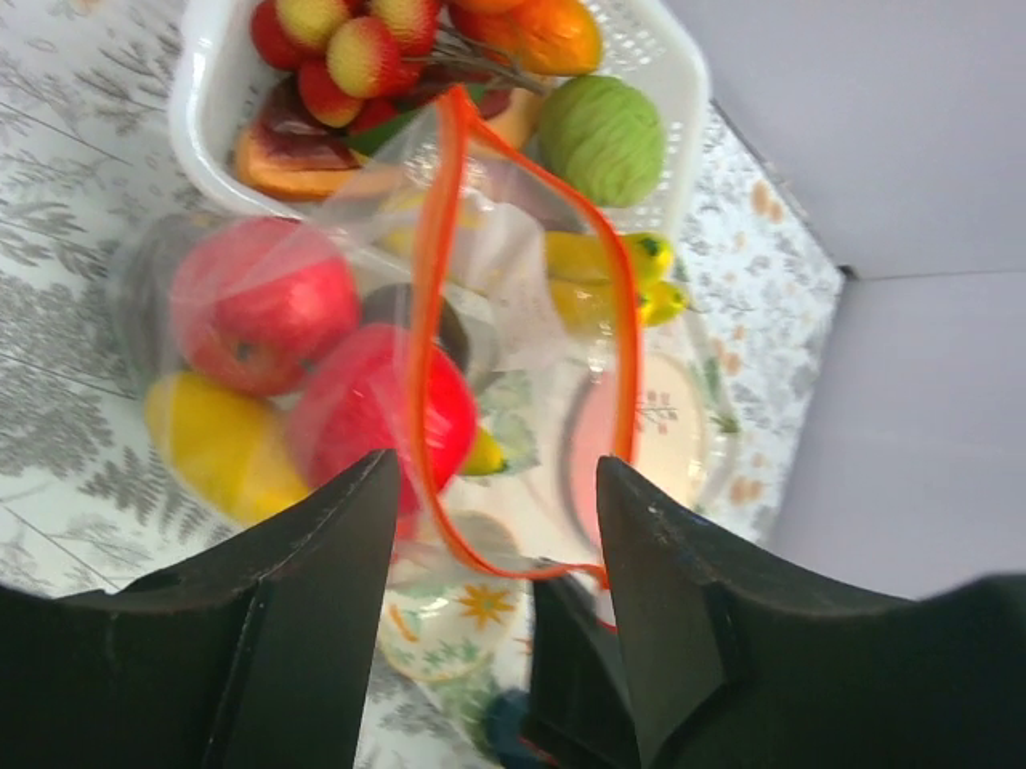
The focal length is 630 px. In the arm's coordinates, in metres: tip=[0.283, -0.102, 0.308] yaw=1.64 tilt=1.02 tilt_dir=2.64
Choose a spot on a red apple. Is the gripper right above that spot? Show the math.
Red apple: pixel (265, 297)
Where the gripper would land: (255, 410)
Error right in the image ≈ -0.001 m
Error up in the image ≈ 0.047 m
Image right, in the arm's axes = (cos(yaw), sin(yaw)) = (cos(1.64), sin(1.64)) = (-0.069, 0.998)
Image up, in the arm's axes = (-sin(yaw), cos(yaw)) = (-0.998, -0.069)
Move = error right · image right + error up · image up = -0.001 · (-0.069, 0.998) + 0.047 · (-0.998, -0.069) = (-0.047, -0.004) m
New position = tip + move = (0.283, -0.102) + (-0.047, -0.004) = (0.236, -0.106) m
Distance to move = √((-0.047)² + (-0.004)²) = 0.047 m
Lined up (within 0.02 m)? 0.047 ≥ 0.02, so no
